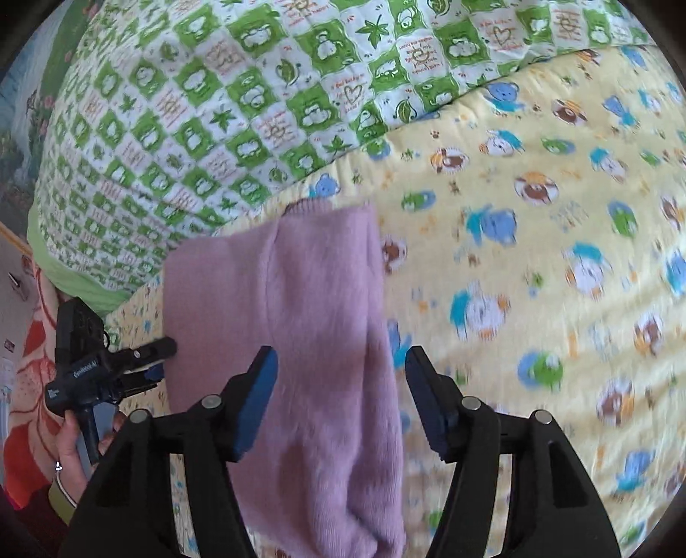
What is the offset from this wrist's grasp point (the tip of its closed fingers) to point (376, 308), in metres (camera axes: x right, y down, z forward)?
(0.023, -0.020, 0.046)

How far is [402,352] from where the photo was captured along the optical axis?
167 millimetres

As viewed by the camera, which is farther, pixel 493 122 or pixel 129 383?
pixel 129 383

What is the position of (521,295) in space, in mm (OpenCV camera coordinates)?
(109, 7, 132)

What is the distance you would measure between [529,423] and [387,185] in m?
0.204

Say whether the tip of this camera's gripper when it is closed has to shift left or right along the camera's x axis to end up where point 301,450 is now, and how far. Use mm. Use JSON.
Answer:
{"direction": "left", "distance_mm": 28}

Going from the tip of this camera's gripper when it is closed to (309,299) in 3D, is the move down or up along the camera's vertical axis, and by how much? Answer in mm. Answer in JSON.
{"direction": "up", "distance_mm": 25}

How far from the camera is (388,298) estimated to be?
180mm

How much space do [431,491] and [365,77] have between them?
322mm

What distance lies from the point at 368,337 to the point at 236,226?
23.6cm

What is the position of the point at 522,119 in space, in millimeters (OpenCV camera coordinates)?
(156, -140, 153)

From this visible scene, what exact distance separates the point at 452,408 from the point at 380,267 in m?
0.126

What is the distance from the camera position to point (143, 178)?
0.244 m

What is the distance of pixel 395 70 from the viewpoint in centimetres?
17.0

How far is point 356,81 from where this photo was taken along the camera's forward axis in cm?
18.1

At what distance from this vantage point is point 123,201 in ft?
0.878

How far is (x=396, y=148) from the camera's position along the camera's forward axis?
21.6cm

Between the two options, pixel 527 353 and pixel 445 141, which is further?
pixel 445 141

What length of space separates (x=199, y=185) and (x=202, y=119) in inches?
3.69

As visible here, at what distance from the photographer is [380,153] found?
225 millimetres

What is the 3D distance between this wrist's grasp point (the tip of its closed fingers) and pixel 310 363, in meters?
0.055

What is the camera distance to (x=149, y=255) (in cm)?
40.0

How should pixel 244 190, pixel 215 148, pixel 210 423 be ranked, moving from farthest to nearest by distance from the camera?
1. pixel 244 190
2. pixel 215 148
3. pixel 210 423

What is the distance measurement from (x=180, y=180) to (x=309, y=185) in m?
0.165

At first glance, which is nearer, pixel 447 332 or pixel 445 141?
pixel 447 332

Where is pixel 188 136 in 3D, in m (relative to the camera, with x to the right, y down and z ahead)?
(-0.162, -0.156, 0.213)

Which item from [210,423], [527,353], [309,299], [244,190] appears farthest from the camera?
[244,190]
